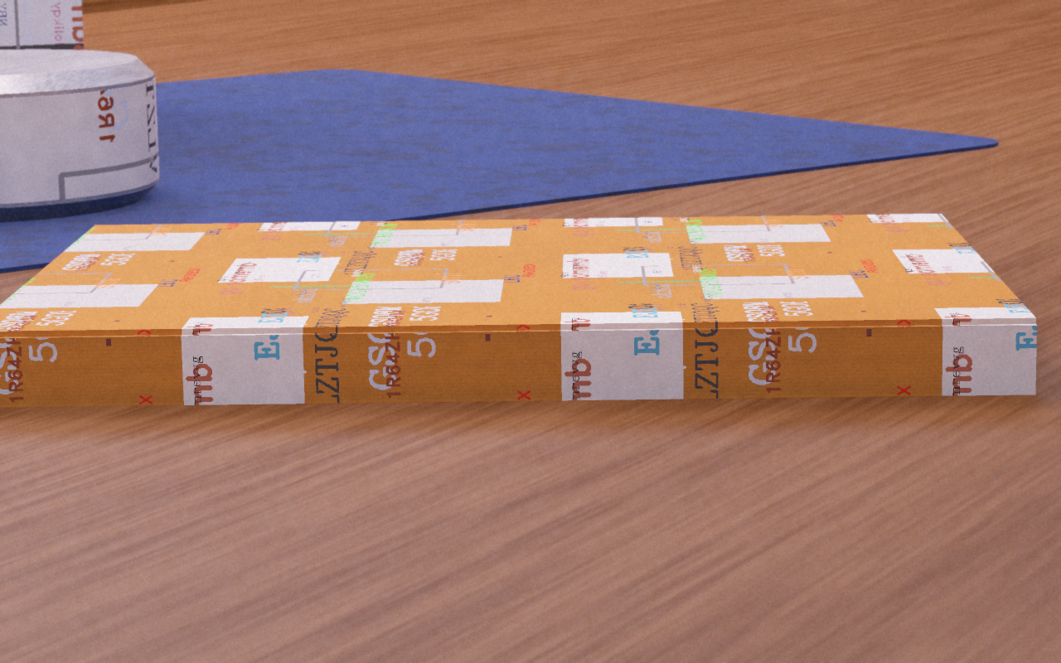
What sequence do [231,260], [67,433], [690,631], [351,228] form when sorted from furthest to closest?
1. [351,228]
2. [231,260]
3. [67,433]
4. [690,631]

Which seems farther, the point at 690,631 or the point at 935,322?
the point at 935,322

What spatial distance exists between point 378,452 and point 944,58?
0.677 meters

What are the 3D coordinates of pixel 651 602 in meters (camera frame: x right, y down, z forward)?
(0.015, 0.033, 0.330)

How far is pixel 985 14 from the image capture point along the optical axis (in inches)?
50.17

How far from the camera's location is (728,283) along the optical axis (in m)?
0.479

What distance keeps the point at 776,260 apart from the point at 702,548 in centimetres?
15.6

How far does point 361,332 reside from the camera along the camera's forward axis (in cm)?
44.5

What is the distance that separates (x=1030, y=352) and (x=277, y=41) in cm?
78.1

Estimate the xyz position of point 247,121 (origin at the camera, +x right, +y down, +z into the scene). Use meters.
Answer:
(-0.089, -0.066, 0.860)

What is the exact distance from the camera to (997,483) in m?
0.386

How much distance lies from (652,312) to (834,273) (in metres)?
0.049

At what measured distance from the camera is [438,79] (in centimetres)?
99.0

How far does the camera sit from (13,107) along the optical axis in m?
0.641

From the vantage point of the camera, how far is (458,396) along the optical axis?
1.461 ft

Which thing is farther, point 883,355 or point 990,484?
point 883,355

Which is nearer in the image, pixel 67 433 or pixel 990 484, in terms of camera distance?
pixel 990 484

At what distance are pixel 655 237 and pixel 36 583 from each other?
0.707ft

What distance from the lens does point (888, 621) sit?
1.052 ft

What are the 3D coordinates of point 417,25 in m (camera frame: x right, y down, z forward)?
(-0.053, -0.142, 1.266)

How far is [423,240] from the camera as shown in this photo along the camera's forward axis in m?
0.534

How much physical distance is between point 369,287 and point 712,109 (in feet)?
1.328

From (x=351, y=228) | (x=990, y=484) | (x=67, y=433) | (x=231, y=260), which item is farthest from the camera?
(x=351, y=228)
